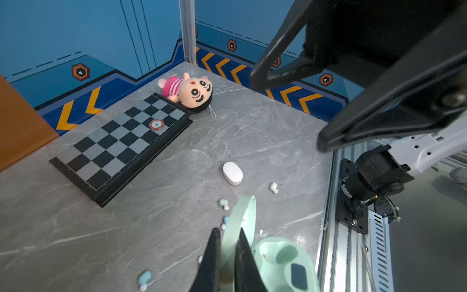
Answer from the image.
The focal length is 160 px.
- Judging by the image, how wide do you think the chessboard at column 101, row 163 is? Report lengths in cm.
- about 16.1 cm
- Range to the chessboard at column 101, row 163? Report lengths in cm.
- about 38.1 cm
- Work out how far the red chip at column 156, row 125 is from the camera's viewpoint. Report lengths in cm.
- about 46.5 cm
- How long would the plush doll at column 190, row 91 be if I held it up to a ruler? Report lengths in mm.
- about 185 mm
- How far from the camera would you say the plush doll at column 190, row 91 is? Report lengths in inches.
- about 20.1 in
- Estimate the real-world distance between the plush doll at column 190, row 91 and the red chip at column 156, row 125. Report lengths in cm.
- about 14.1 cm
